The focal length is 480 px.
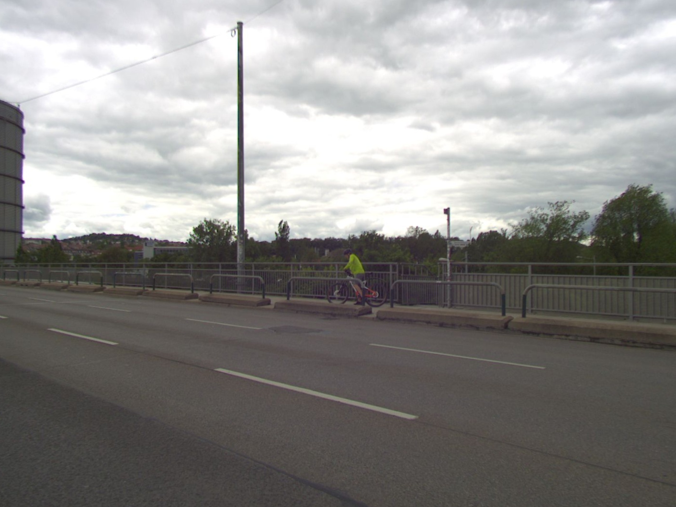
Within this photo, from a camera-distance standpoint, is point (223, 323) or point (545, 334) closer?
point (545, 334)

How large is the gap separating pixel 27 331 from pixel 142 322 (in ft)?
8.21

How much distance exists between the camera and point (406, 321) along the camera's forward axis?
1167cm

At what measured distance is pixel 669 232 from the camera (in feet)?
177

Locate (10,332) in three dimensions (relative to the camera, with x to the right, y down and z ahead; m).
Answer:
(-6.51, 1.54, 9.32)

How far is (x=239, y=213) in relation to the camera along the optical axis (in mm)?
21120

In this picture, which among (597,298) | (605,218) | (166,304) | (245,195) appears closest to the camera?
(597,298)

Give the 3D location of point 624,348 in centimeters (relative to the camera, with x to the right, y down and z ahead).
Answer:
(498, 161, 847)

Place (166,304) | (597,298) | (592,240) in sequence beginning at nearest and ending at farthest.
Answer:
(597,298) → (166,304) → (592,240)

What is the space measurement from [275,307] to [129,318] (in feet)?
14.5

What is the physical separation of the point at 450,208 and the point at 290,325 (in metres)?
6.13

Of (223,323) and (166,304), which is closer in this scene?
(223,323)

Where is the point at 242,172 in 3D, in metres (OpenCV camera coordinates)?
(-4.30, -3.53, 21.20)

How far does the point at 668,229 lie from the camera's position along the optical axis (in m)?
54.1

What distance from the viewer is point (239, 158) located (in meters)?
21.2

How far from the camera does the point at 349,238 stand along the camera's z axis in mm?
30801

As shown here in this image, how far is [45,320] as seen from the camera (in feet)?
37.8

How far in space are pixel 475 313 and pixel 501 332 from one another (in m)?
2.88

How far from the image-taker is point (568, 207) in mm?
52133

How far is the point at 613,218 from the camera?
56543 mm

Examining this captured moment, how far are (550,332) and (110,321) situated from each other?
32.5 ft

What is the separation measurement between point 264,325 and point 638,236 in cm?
5894

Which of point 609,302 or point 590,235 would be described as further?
point 590,235
